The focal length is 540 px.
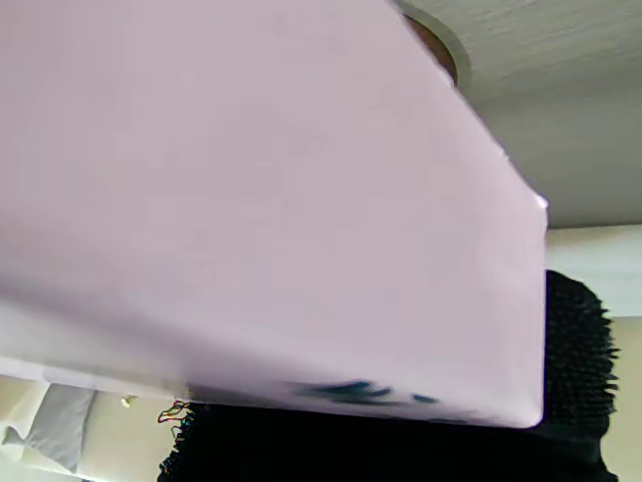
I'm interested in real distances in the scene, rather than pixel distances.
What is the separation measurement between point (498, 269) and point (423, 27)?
0.655 feet

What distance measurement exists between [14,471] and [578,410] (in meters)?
0.81

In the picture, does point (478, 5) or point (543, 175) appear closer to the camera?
point (478, 5)

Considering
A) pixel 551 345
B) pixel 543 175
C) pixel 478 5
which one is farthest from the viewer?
pixel 543 175

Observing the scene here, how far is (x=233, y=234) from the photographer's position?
56 mm

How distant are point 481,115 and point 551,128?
0.04 metres

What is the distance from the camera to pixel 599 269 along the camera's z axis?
446 mm

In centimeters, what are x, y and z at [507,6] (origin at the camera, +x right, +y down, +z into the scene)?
(7.5, -9.7, 25.0)

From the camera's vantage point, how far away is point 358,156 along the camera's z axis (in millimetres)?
71

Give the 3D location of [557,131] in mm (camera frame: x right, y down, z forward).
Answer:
(133, -61, 343)

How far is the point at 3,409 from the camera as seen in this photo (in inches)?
28.40

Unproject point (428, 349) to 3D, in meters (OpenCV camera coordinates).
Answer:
(0.015, 0.016, 0.079)

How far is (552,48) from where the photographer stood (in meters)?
0.27

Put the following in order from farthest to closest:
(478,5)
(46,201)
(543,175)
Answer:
(543,175) > (478,5) > (46,201)

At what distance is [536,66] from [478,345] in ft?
0.77

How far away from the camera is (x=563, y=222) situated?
0.48 meters

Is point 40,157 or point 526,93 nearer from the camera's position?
point 40,157

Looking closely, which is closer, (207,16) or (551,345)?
(207,16)

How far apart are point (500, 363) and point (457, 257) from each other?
0.02m

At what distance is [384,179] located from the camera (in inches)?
2.94

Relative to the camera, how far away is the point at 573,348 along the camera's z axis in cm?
11.1

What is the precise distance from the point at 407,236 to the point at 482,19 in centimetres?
21.3

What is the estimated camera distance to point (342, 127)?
0.07 m
